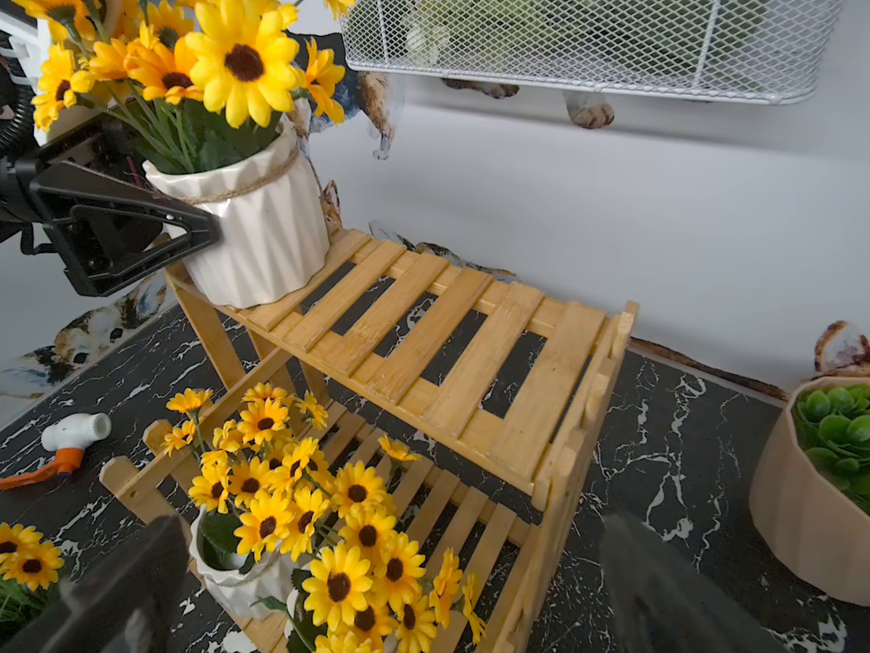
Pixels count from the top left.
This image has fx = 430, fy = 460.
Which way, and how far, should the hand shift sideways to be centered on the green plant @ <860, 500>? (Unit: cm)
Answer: It's 32.7 centimetres right.
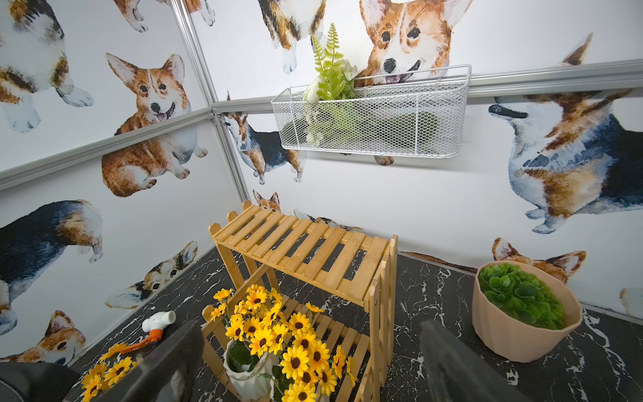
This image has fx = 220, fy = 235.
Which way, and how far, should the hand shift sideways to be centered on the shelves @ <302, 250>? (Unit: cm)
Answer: It's 1.6 centimetres left.
